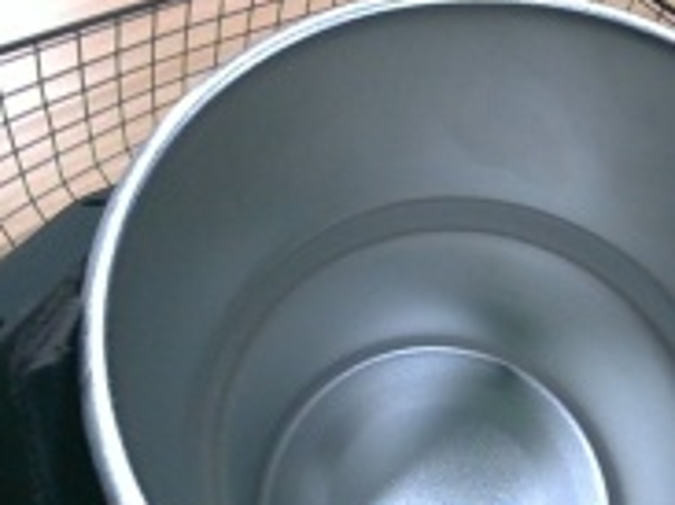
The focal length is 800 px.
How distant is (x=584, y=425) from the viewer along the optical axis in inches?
4.26

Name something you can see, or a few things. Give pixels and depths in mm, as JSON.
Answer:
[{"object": "cup", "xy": [514, 344], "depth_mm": 112}]

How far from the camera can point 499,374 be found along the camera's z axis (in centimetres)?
11.4

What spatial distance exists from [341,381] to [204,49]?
0.29m

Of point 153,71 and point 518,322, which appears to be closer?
point 518,322

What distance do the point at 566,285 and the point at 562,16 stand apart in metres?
0.04

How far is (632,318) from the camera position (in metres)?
0.10

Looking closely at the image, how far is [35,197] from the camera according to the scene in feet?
1.03

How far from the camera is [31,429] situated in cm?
7.1

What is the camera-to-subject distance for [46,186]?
319mm

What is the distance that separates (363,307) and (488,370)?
0.02 meters

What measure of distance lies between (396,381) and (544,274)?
26 millimetres

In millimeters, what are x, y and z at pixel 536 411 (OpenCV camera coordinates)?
(28, 23, 111)

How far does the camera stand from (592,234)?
100 millimetres

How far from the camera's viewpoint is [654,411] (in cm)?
9.9

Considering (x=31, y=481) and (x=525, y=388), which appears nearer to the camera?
(x=31, y=481)

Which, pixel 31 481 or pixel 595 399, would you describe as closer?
pixel 31 481

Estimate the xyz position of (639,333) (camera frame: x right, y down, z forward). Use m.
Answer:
(0.039, 0.011, 0.100)
